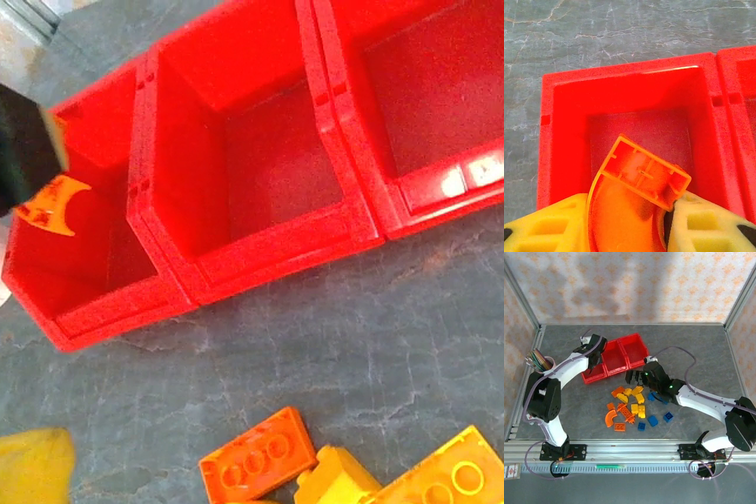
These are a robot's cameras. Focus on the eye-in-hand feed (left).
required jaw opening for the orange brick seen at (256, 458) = 3.4 centimetres
